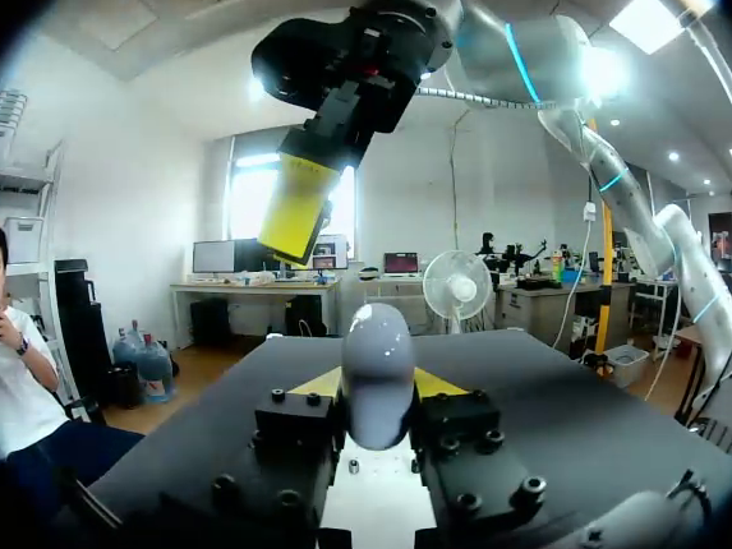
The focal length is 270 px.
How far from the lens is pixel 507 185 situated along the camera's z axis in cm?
262.3

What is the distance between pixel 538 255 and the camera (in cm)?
243.3

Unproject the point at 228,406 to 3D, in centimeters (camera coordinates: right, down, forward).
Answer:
(-20.4, 19.5, 32.4)

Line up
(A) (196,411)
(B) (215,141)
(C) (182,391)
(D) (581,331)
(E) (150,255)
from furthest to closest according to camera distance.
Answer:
1. (B) (215,141)
2. (E) (150,255)
3. (C) (182,391)
4. (D) (581,331)
5. (A) (196,411)

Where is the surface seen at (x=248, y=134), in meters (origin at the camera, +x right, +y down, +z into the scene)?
(-1.509, -1.757, 2.847)

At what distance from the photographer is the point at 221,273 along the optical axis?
257.5 cm

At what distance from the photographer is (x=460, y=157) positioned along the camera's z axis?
2.675 meters

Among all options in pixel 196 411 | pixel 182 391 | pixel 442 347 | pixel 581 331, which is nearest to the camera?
pixel 196 411

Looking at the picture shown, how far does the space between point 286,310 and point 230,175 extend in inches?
79.31

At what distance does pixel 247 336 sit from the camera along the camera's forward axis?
285.9 centimetres

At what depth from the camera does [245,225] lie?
2.980m

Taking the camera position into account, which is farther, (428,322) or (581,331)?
(428,322)

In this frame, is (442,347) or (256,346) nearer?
(442,347)

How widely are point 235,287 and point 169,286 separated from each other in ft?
3.205

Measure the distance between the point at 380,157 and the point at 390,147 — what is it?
0.170 meters

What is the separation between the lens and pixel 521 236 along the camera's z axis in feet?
8.645

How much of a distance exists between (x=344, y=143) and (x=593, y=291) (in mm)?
1922

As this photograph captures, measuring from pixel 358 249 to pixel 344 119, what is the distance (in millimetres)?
2754

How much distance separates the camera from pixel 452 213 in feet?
8.948

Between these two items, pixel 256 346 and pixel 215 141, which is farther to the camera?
pixel 215 141

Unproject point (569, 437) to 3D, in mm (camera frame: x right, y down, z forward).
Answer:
(232, 192, 200)

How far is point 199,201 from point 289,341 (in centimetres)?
296.8

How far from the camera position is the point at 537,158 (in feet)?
8.288
